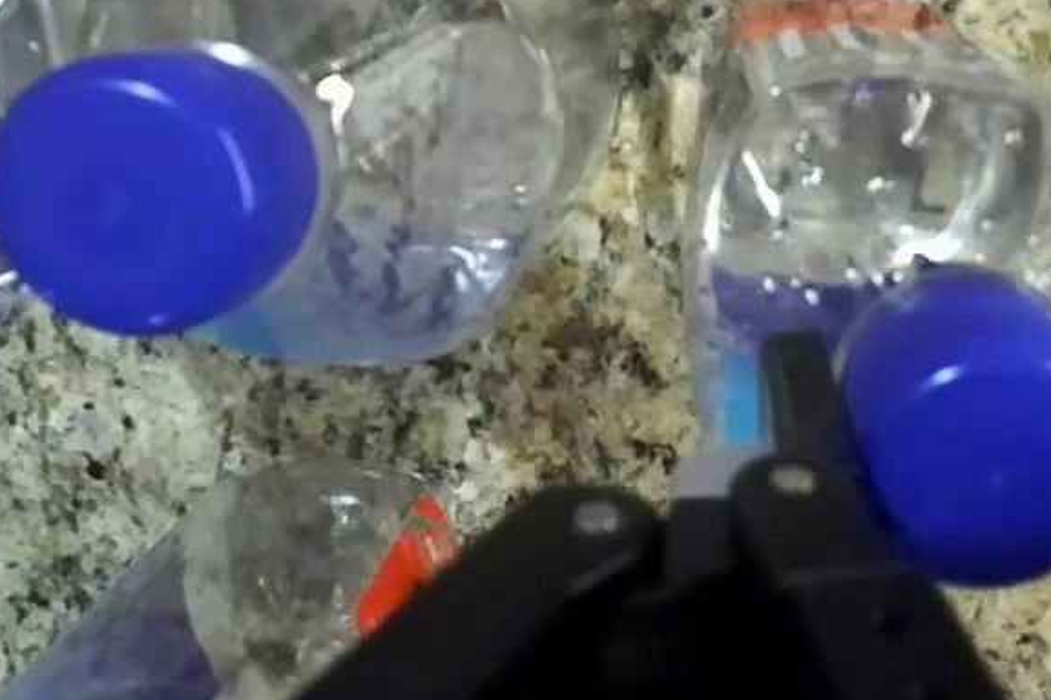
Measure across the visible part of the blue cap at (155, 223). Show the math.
Physical size ≈ 2.9 cm
Edge pixels: (149, 51), (160, 332)
Size in pixels = √((160 − 149)² + (332 − 51)²) = 281 px
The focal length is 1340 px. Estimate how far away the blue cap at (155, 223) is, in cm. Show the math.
Depth = focal length × physical size ÷ size in pixels = 1340 × 2.9 ÷ 281 = 13.8 cm
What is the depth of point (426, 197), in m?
0.177
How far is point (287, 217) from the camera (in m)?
0.147
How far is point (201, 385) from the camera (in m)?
0.333
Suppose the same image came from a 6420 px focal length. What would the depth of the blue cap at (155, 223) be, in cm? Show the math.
Depth = focal length × physical size ÷ size in pixels = 6420 × 2.9 ÷ 281 = 66.3 cm
